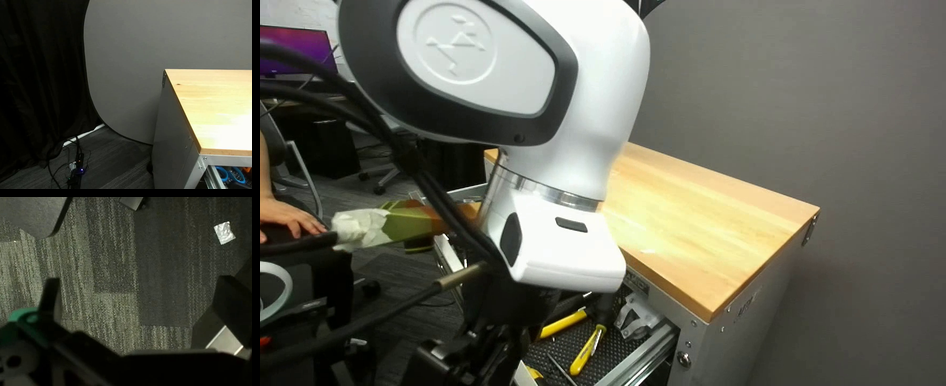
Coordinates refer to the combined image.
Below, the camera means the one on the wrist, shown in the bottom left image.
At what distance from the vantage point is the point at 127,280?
1.034 meters

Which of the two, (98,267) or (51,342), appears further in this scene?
(98,267)

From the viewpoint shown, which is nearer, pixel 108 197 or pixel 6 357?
pixel 6 357

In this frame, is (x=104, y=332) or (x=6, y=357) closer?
(x=6, y=357)

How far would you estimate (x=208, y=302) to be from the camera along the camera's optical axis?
98.2 cm

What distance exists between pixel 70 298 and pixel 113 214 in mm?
385

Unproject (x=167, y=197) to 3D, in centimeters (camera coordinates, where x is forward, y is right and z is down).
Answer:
(90.5, 13.4, -30.7)

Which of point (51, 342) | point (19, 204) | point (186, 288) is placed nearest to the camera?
point (51, 342)

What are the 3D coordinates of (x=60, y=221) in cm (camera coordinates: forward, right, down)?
(29.3, -7.2, -7.7)

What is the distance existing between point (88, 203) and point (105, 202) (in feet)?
0.220

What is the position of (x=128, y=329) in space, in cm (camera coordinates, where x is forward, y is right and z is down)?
(109.5, 0.7, 14.8)

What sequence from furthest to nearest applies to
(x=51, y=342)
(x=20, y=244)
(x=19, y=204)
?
1. (x=20, y=244)
2. (x=19, y=204)
3. (x=51, y=342)

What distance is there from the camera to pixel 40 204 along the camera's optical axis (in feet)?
0.925

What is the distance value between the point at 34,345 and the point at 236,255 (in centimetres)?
90.4

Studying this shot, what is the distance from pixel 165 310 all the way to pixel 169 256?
0.202 m

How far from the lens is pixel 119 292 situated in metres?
1.057

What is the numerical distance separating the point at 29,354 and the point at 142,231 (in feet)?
2.929

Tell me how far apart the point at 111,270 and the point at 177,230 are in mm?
276

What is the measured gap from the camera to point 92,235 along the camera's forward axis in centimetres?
101.1

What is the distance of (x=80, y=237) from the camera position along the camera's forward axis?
1027 mm

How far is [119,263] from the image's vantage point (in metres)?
1.019

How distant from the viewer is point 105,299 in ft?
3.553

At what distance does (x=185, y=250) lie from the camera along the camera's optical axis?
0.945 metres
